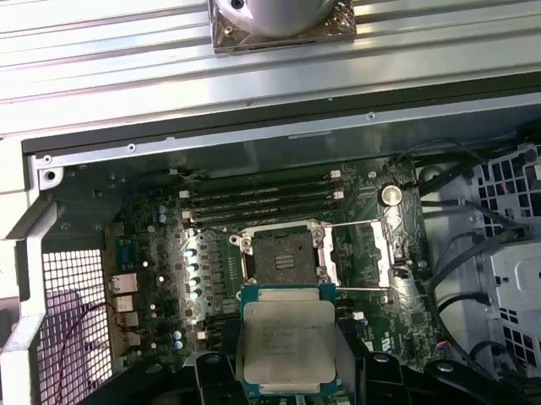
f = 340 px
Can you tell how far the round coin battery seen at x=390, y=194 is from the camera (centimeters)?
Its depth is about 33.0 centimeters.
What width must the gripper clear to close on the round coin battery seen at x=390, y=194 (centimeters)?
About 2.3 centimeters.
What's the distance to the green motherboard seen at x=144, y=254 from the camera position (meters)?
The depth is 0.335 meters.
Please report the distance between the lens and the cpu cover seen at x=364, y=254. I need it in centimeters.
33.1 centimeters or so.
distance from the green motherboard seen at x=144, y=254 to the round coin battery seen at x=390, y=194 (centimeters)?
That's roughly 25.1 centimeters.
